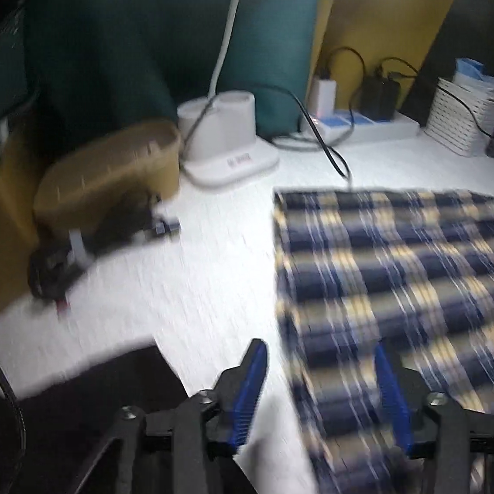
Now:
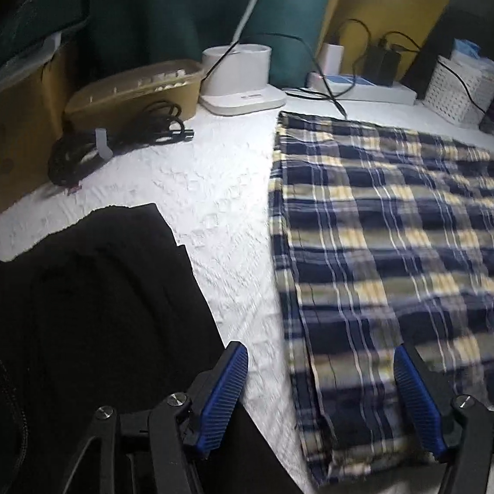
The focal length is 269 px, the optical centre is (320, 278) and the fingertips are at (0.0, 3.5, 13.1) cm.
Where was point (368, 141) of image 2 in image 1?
[380, 217]
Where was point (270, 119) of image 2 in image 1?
[264, 192]
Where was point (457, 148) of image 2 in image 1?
[476, 205]
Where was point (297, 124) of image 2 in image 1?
[297, 204]
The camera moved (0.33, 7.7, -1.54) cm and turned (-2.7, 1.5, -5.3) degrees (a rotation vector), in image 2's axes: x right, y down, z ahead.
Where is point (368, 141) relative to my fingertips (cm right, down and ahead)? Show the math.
In image 1: (380, 217)
Lens distortion: too large to triangulate
Estimated depth ≈ 24.1 cm
Right of the camera ≈ 4.8 cm
Down from the camera ≈ -13.7 cm
Offset = (right, down, depth) - fingertips = (4.8, -13.7, 24.1) - (0.0, 3.5, 13.1) = (4.8, -17.2, 11.0) cm
Between the fingers? no
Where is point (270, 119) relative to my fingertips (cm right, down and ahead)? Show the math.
In image 1: (264, 192)
Lens distortion: too large to triangulate
Estimated depth ≈ 26.2 cm
Right of the camera ≈ -5.7 cm
Down from the camera ≈ -18.0 cm
Offset = (right, down, depth) - fingertips = (-5.7, -18.0, 26.2) - (0.0, 3.5, 13.1) = (-5.7, -21.5, 13.1) cm
Between the fingers? no
